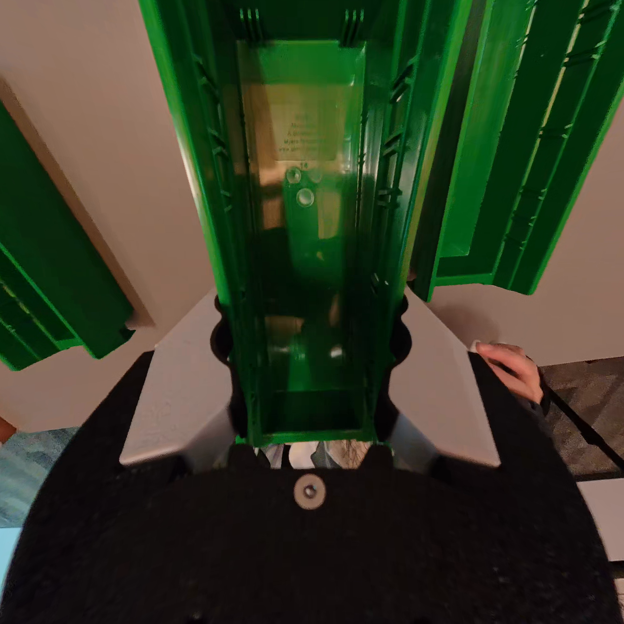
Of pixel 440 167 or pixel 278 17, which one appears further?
pixel 440 167

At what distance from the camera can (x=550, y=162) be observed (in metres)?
0.22

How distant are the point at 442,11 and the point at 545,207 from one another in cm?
22.1

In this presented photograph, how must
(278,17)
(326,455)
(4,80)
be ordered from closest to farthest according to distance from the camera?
(278,17), (4,80), (326,455)

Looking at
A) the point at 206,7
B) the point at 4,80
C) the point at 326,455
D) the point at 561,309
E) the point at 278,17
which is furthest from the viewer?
the point at 326,455

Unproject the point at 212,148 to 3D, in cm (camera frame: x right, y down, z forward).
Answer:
(-4.2, -6.9, 11.0)

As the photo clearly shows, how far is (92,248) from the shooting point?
0.32m

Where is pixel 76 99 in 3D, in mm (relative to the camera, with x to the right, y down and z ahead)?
(-226, -203, 250)

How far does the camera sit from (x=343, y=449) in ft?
1.78

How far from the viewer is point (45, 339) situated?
13.15 inches

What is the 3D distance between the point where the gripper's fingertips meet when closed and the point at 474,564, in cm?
12.6

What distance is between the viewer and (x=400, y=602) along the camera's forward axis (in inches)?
1.50

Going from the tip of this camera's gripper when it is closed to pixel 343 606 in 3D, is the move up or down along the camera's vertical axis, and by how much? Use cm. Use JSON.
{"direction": "down", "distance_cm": 5.7}

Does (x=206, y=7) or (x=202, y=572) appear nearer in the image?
(x=202, y=572)

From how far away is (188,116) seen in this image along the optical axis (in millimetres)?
92

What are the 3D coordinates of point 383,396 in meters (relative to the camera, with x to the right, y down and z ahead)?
(0.020, 0.024, 0.074)

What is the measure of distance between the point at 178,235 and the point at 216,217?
10.01 inches

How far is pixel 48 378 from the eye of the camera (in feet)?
1.47

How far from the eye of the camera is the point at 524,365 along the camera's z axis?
0.825 feet

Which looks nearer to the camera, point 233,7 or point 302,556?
point 302,556

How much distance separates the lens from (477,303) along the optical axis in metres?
0.38

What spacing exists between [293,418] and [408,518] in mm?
174

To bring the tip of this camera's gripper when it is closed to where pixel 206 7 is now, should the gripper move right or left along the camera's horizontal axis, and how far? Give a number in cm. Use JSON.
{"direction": "left", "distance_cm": 4.4}

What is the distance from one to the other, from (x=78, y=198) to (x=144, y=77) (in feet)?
0.50

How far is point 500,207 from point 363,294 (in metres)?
0.22

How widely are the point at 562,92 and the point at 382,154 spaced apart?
20.0cm

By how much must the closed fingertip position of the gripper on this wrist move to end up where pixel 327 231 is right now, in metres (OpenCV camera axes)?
(0.011, -0.042, 0.032)
